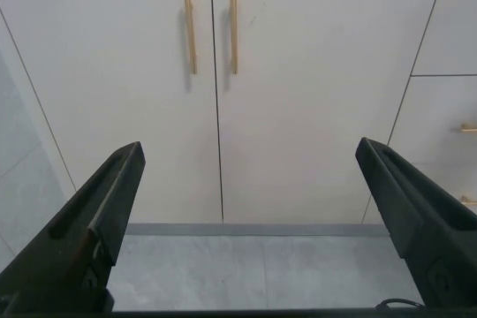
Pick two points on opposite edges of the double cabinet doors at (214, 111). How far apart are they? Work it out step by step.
True size ~ 80.6 cm
Opposite edges: (44, 111), (397, 111)
Apparent size = 397 - 44 = 353 px
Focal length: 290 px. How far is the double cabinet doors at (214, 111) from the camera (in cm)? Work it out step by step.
Depth = focal length * true size / apparent size = 290 * 80.6 / 353 = 66.2 cm
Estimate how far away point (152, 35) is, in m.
0.559
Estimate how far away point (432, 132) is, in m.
0.684
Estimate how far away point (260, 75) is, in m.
0.605
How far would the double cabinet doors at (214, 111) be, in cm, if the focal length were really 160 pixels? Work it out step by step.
Depth = focal length * true size / apparent size = 160 * 80.6 / 353 = 36.5 cm
